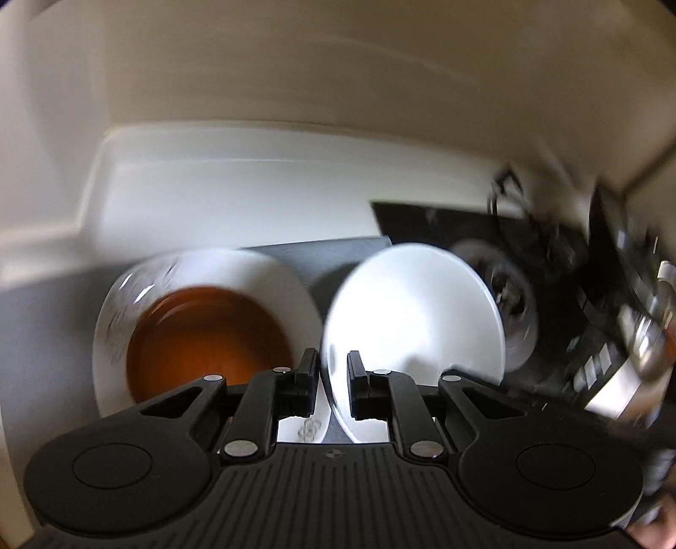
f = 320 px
Question: Quick one: depth of the point at <421, 222>?
Answer: approximately 437 millimeters

Question: Give me the range from the camera to the point at <96, 299>.
Answer: approximately 255 millimeters

Question: Find out if the point at <118, 256> is farther than 500 millimeters from the camera
Reply YES or NO.
Answer: NO

Question: How far from the point at <142, 348> is the point at <96, 299>?
Answer: approximately 78 millimeters

Question: How distant is the point at <133, 74> from the point at <596, 351>?
Answer: approximately 895 millimeters

Question: what is distance of the point at <142, 348> to the camera
Answer: approximately 249 millimeters

